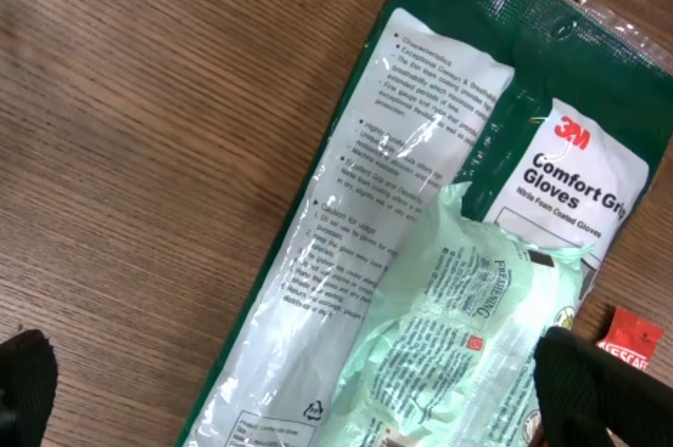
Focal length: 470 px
How far in front of the tool tip does the pale green sachet seen at column 474, row 291 sit along the tool axis, ignoring sideways offset?
=> about 4.9 centimeters
Is the pale green sachet seen at column 474, row 291 leftward or rightward of the gripper?
=> right
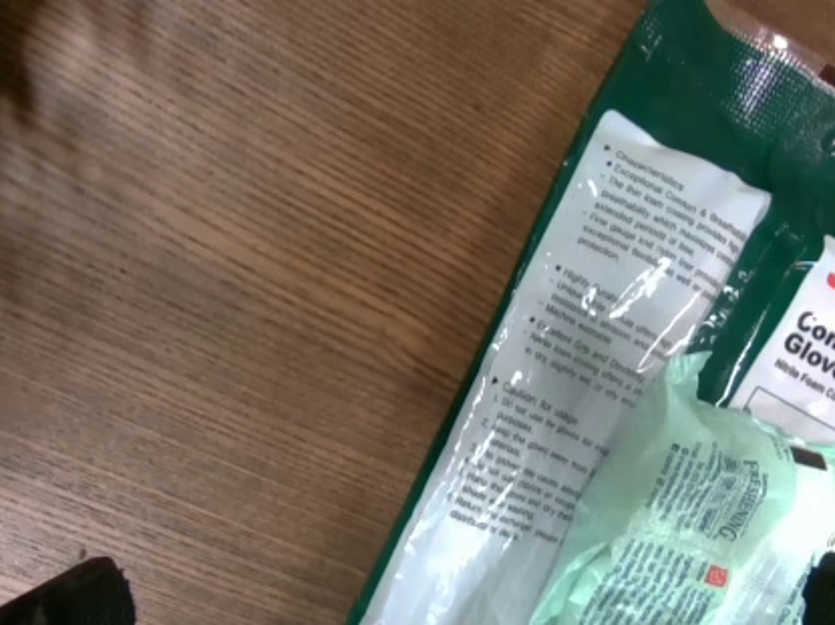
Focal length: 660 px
How far in front of the tool tip does the smaller pale packet seen at column 719, row 503 sit along the tool axis, ignoring sideways offset?
=> about 5.0 centimeters
Is the smaller pale packet seen at column 719, row 503 leftward or rightward of the gripper?
=> right
